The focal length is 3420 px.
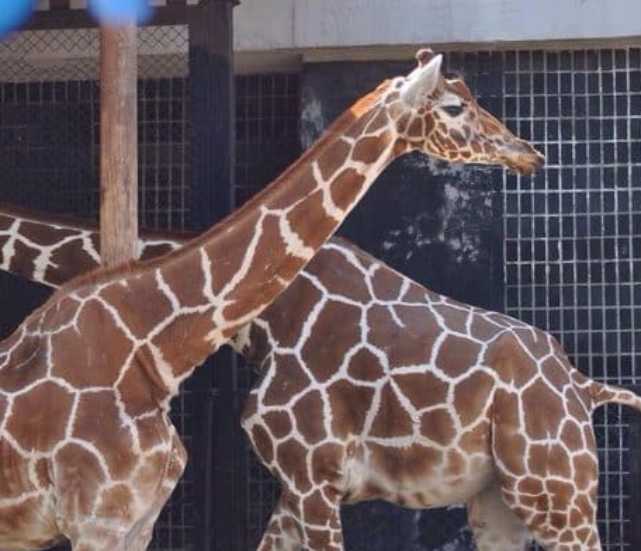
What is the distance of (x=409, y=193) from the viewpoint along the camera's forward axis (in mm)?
16984

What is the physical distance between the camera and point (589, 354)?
16677mm

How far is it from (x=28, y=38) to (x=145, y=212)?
4.07 feet

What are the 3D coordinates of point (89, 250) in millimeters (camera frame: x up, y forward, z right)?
(106, 14769, -1000)

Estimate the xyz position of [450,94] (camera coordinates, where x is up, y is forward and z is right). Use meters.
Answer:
(0.72, 13.64, 0.52)

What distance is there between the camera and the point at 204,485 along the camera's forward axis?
14.9 m

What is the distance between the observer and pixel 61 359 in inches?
499

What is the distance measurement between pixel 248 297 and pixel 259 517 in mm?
4716

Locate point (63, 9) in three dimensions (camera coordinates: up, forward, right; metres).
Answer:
(1.21, 15.57, -1.17)

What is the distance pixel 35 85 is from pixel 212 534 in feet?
11.4

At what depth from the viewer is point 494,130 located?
1400cm

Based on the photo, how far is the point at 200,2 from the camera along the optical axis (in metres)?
15.4

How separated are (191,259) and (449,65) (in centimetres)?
437

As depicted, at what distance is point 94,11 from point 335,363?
6.49 feet

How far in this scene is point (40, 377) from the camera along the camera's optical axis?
12.7 m

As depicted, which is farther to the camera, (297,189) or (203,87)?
(203,87)

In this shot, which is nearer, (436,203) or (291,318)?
(291,318)

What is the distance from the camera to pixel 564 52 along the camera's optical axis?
55.6ft

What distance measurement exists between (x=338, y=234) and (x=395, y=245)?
31cm

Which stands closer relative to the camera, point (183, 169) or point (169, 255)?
point (169, 255)

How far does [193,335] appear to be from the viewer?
500 inches
